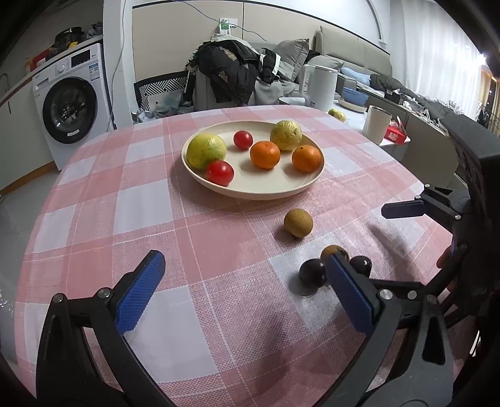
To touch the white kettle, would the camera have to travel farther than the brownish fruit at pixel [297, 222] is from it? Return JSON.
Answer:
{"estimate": "yes"}
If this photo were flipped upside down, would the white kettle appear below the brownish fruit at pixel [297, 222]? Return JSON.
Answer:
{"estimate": "yes"}
